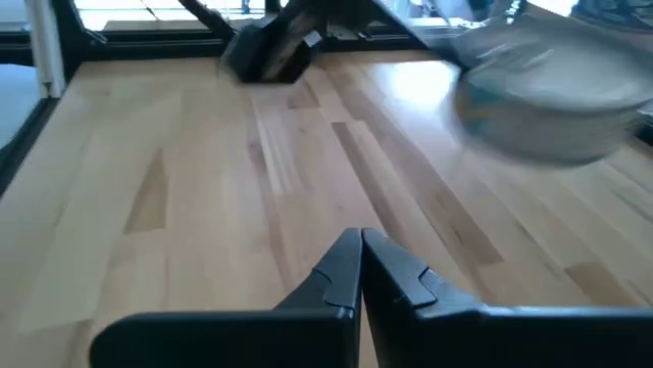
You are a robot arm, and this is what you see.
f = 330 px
Find the real distance, not the image one, between point [551, 275] and point [264, 284]. Give it in millimeters.
Answer: 232 mm
Which is the more faraway one, point [563, 233] or point [264, 284]?
Answer: point [563, 233]
Tell me if point [438, 203] is nearer to the camera than 730 mm. Answer yes or no.
Answer: yes
Which is farther away in this picture, point [320, 139] or point [415, 76]?
Answer: point [415, 76]
farther from camera: point [320, 153] or point [551, 275]?
Answer: point [320, 153]
How far is point [320, 139] located from point [415, 76]? Give it in millimeters.
Answer: 248 mm
